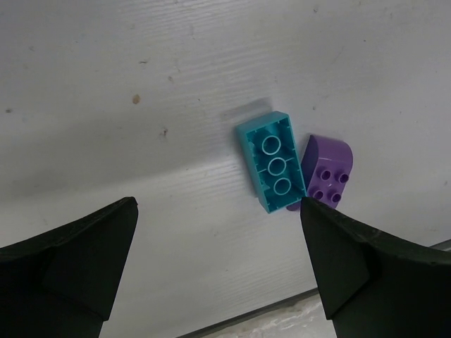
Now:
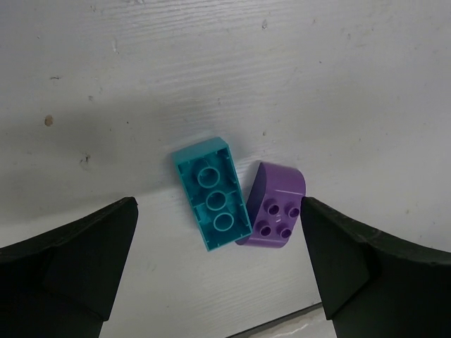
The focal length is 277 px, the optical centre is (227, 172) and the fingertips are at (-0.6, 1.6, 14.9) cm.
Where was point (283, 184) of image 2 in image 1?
[332, 154]
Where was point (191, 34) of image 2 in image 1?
[253, 19]
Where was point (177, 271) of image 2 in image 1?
[238, 235]
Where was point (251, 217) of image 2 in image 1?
[306, 182]
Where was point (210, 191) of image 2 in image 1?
[271, 157]
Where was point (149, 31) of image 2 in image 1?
[219, 19]
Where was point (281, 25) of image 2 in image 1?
[330, 8]
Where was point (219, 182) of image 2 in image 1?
[280, 150]
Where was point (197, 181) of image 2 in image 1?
[261, 148]
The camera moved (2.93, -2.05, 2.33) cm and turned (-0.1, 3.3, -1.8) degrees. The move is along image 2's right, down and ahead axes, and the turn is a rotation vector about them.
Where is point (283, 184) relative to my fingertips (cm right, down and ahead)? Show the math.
Match in image 1: (332, 154)
Lens distortion: small
Without the rotation = (332, 154) rotated by (0.1, -3.3, 1.8) degrees = (315, 157)
Parallax in x = 315 - 283 = 32 px
Pixels from centre = 315 - 227 = 88 px
Depth = (focal length * move right - pixels from centre * move ahead) / parallax = (277 * 2.93 - 88 * 2.33) / 32 = (811.61 - 205.04) / 32 = 606.57 / 32 = 19.0 cm
Right of the camera = (x - centre x) * depth / focal length = (283 - 227) * 19.0 / 277 = 3.8 cm
Down from the camera = (y - centre y) * depth / focal length = (184 - 172) * 19.0 / 277 = 0.8 cm
Offset = (right, down, depth) - fingertips = (3.8, 0.8, 19.0) - (-0.6, 1.6, 14.9) = (4.4, -0.8, 4.1) cm
Is that point where the fingertips would close? no
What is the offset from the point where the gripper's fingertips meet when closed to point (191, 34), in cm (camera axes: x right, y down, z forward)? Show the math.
Match in image 1: (253, 19)
Lens distortion: small
Without the rotation = (253, 19) rotated by (0.1, -3.3, 1.8) degrees = (242, 20)
Parallax in x = 242 - 191 = 51 px
Pixels from centre = 242 - 227 = 15 px
Depth = (focal length * move right - pixels from centre * move ahead) / parallax = (277 * 2.93 - 15 * 2.33) / 51 = (811.61 - 34.95) / 51 = 776.66 / 51 = 15.2 cm
Right of the camera = (x - centre x) * depth / focal length = (191 - 227) * 15.2 / 277 = -2.0 cm
Down from the camera = (y - centre y) * depth / focal length = (34 - 172) * 15.2 / 277 = -7.6 cm
Offset = (right, down, depth) - fingertips = (-2.0, -7.6, 15.2) - (-0.6, 1.6, 14.9) = (-1.4, -9.2, 0.3) cm
Is that point where the fingertips would close? no
